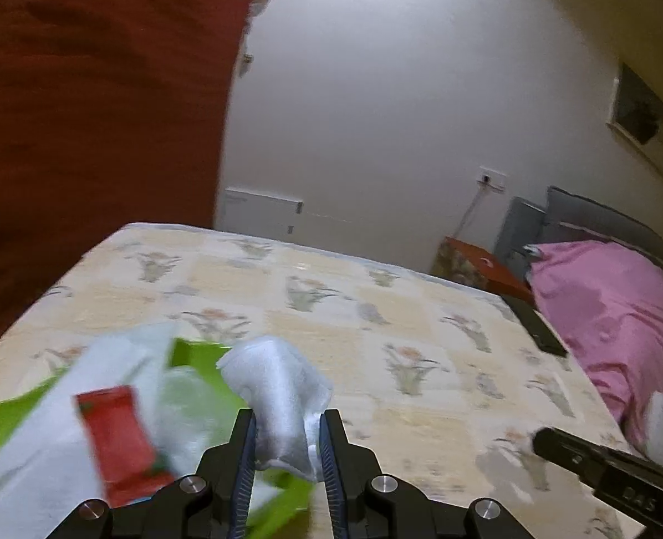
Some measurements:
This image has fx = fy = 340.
Seen from the camera, of pixel (474, 123) and pixel (561, 418) the further one is pixel (474, 123).
Seen from the camera, of pixel (81, 410) and pixel (100, 328) the further one is pixel (100, 328).
Seen from the camera, of pixel (136, 494) and pixel (460, 311) the further one is pixel (460, 311).
The camera is separated from pixel (330, 108) by 159cm.
The distance of pixel (330, 108) from pixel (81, 410) is about 171cm.
In the real scene, pixel (561, 418) and pixel (136, 494) are separated by 44cm, point to point.
